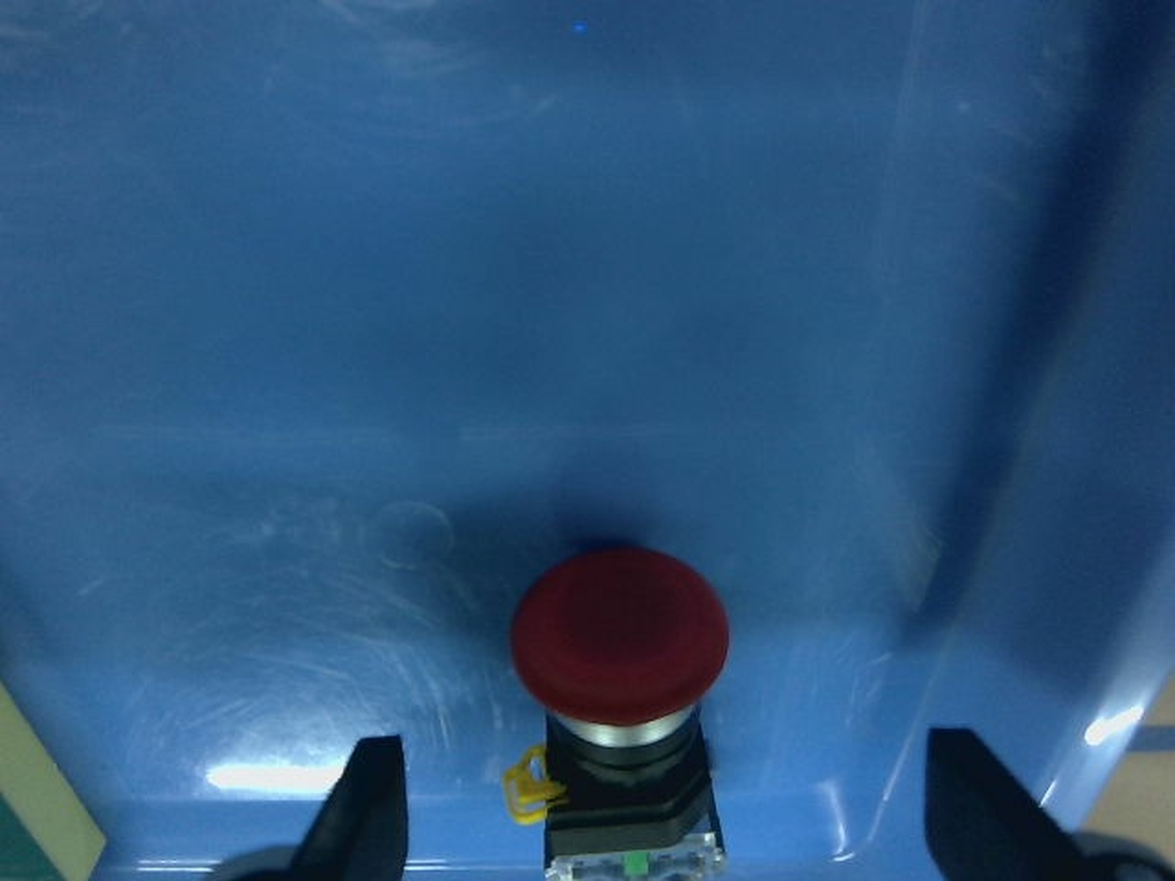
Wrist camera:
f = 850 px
Query: Could a parallel gripper set to 90 millimeters close around the red cap?
Result: yes
